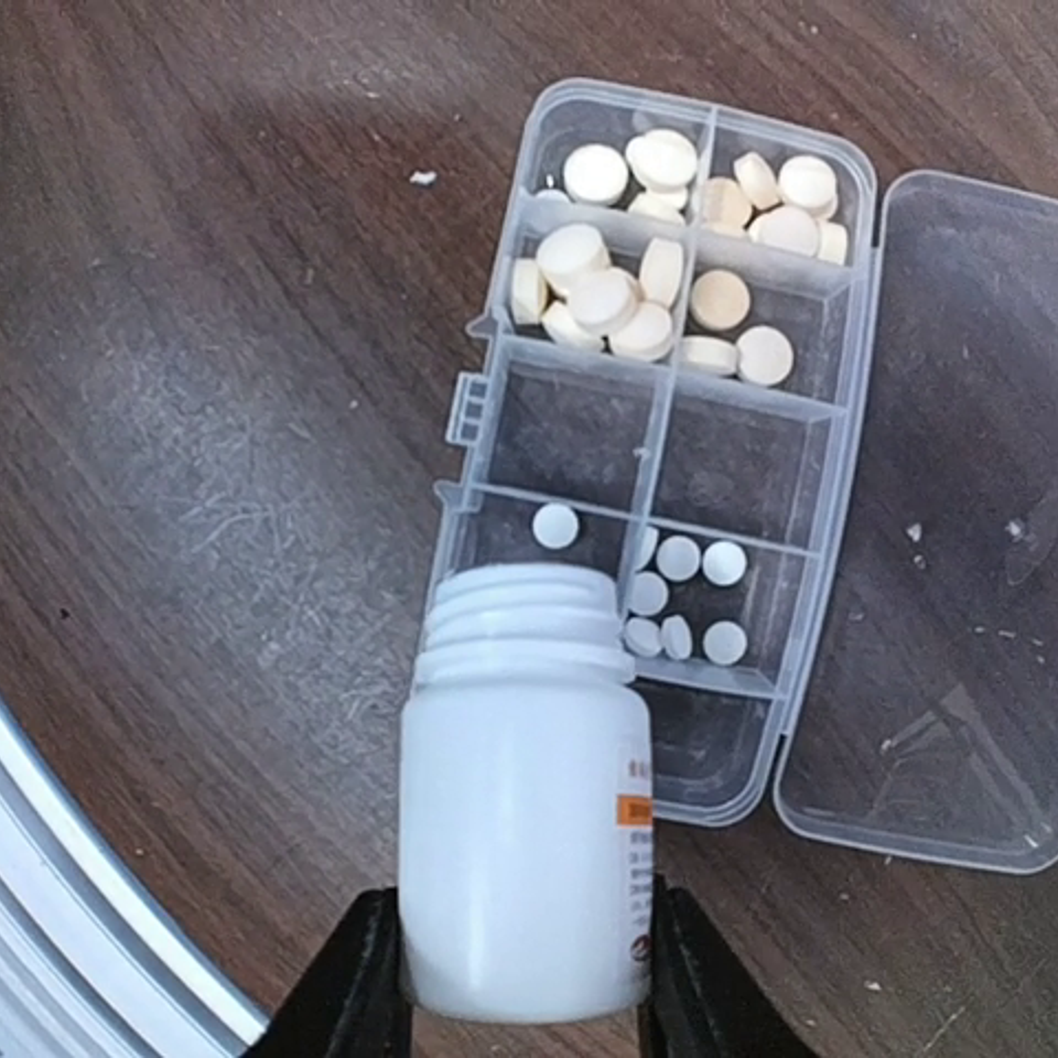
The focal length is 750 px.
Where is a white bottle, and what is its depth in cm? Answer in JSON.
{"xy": [525, 748], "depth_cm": 8.0}
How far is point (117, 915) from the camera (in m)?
0.150
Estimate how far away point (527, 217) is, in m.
0.125
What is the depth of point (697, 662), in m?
0.137
